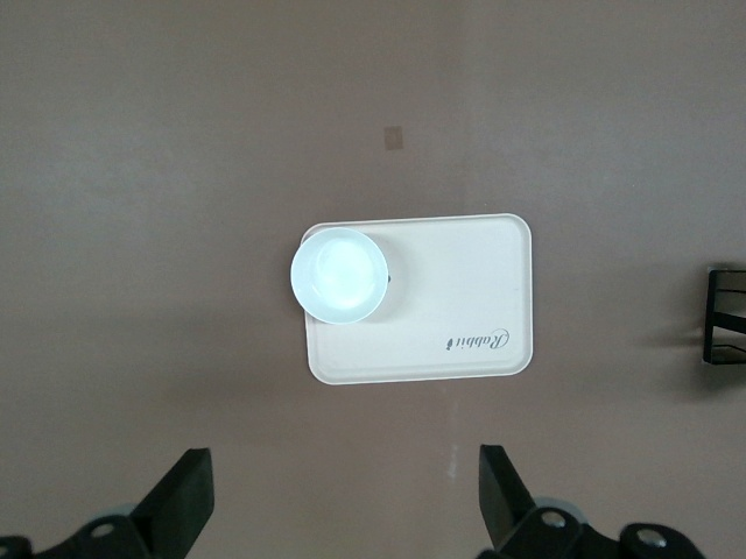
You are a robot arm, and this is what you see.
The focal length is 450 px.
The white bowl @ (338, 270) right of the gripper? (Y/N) N
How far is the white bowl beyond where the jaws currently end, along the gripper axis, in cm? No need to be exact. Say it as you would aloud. forty-three centimetres
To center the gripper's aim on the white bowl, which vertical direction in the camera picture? up
